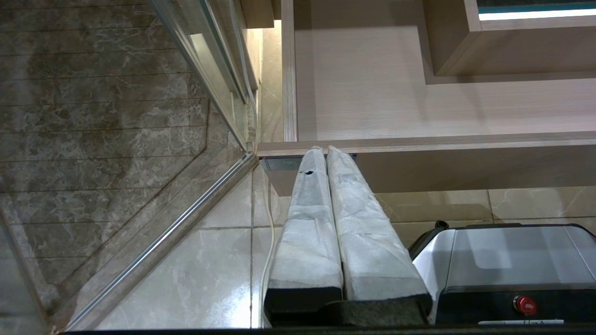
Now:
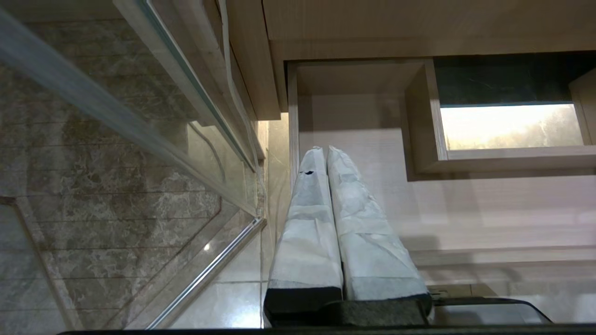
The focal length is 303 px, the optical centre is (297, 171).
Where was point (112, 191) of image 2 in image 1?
[83, 128]
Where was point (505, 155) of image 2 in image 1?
[556, 25]
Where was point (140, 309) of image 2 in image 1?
[111, 257]
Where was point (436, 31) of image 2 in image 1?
out of view
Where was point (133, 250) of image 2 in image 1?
[105, 191]
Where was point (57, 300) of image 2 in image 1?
[14, 247]
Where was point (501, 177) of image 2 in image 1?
[540, 79]
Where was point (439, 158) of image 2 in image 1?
[471, 29]
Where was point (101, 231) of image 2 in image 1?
[69, 171]
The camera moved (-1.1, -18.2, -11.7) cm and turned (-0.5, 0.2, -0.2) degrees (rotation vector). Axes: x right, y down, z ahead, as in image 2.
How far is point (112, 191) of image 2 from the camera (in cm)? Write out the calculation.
In image 1: (83, 128)
Lens distortion: small
Without the rotation = (83, 128) rotated by (0.5, -0.2, 0.2) degrees = (81, 124)
Shift in y = 124 - 191 = -67 px
Pixels from centre = 124 - 171 = -47 px
Depth = (focal length * move down - pixels from centre * move ahead) / shift = (303 * (-18.2) - (-47) * (-11.7)) / (-67) = (-5514.6 - 549.9) / (-67) = -6064.5 / (-67) = 90.5 cm
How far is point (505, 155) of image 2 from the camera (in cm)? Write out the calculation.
In image 1: (556, 25)
Lens distortion: small
Without the rotation = (556, 25) rotated by (0.5, -0.2, 0.2) degrees = (556, 23)
Shift in y = 23 - 155 = -132 px
Pixels from centre = 23 - 171 = -148 px
Depth = (focal length * move down - pixels from centre * move ahead) / shift = (303 * (-18.2) - (-148) * (-11.7)) / (-132) = (-5514.6 - 1731.6) / (-132) = -7246.2 / (-132) = 54.9 cm
